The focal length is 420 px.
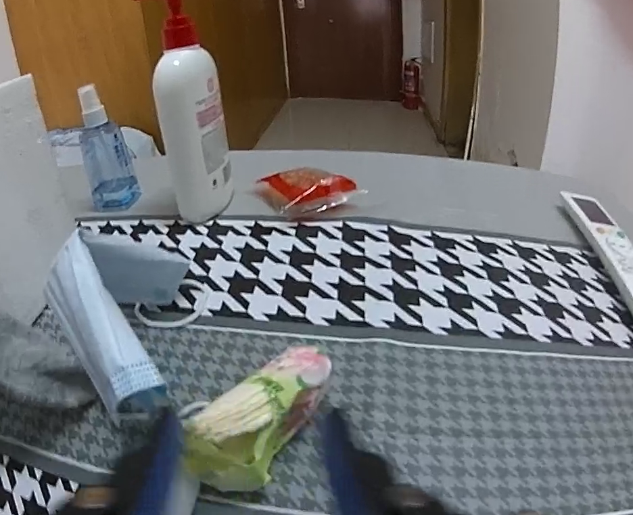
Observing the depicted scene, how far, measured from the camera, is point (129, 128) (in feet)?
4.350

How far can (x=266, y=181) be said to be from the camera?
0.368 m

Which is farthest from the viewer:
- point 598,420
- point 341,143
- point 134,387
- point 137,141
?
point 341,143

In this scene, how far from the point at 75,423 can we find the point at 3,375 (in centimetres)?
5.4

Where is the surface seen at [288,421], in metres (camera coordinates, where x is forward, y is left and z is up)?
(0.159, 0.010, -0.066)

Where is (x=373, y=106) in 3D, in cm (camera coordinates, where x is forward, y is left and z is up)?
(344.7, -52.7, 131.8)

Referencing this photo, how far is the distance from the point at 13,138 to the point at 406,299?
0.914ft

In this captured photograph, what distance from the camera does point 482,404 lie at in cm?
19.5

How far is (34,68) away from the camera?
1.210 m

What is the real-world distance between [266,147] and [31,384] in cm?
255.6

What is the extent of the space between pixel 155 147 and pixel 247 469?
1.419m

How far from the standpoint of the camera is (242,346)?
22.9cm

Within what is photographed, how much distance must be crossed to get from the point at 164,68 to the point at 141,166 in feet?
0.716

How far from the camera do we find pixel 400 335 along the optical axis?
23.6cm

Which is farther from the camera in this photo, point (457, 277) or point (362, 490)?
point (457, 277)

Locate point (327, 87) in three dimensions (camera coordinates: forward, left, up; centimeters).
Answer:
(359.9, -14.5, 156.1)

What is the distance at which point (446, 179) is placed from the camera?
415mm

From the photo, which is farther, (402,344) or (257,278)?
(257,278)

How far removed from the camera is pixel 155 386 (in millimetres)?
149

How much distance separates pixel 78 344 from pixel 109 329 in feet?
0.065

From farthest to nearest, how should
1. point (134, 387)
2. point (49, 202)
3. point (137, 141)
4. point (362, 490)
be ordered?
point (137, 141)
point (49, 202)
point (134, 387)
point (362, 490)

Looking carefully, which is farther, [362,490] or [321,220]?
[321,220]

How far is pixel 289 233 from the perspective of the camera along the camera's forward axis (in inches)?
12.80
